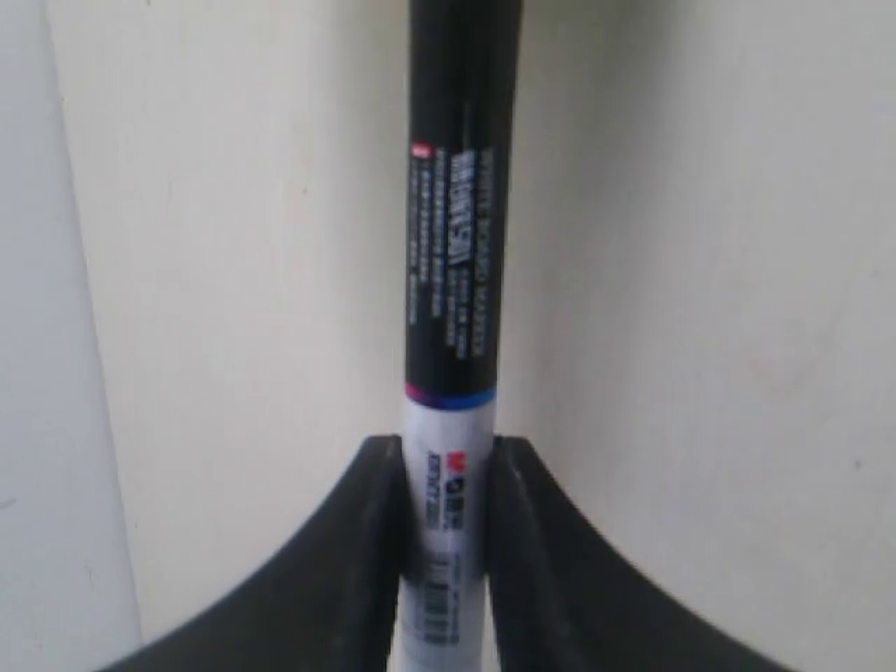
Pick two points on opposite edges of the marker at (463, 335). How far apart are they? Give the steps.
Actual size ≈ 1.3 cm
Edges: (406, 334), (497, 336)
Size in the image = sqrt((497 - 406)^2 + (336 - 334)^2) = 91 px
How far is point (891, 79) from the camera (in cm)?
8.8
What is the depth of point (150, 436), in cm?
27.4
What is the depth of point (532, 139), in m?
0.126
